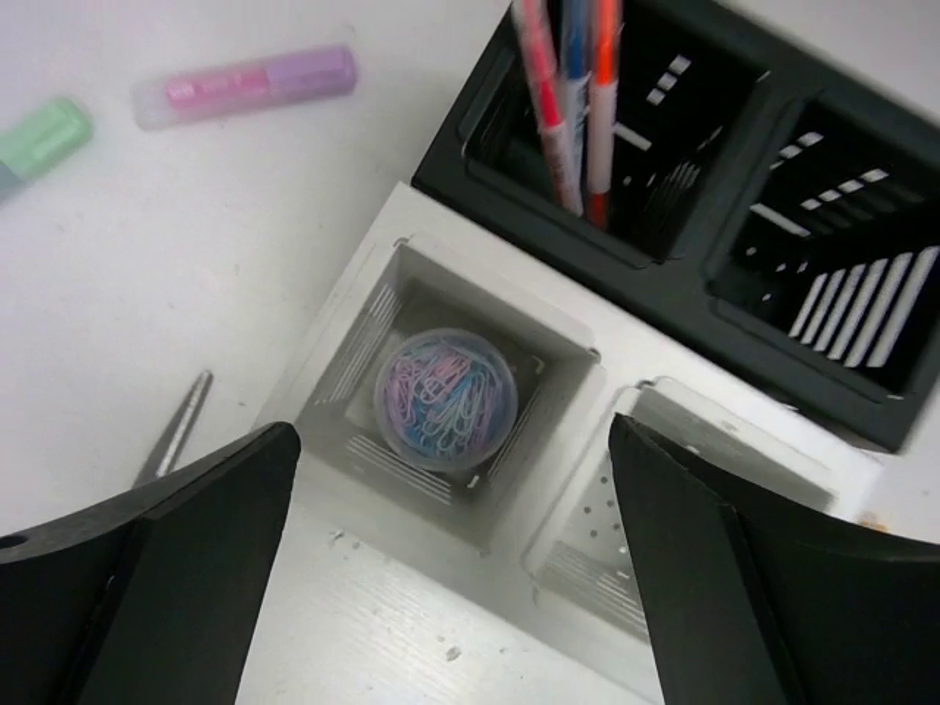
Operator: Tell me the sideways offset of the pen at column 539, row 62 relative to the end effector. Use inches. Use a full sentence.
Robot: The TCP must translate sideways to align with the pen at column 539, row 62, by 1.1 in to the right.
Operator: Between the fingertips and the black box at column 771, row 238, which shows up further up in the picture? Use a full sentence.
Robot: The black box at column 771, row 238 is further up in the picture.
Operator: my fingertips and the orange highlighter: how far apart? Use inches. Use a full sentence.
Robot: Distance from the claw tips to the orange highlighter is estimated at 5.6 in.
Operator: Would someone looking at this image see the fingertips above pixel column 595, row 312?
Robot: No.
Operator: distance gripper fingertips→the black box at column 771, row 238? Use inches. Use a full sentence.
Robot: The distance from the fingertips to the black box is 8.8 in.
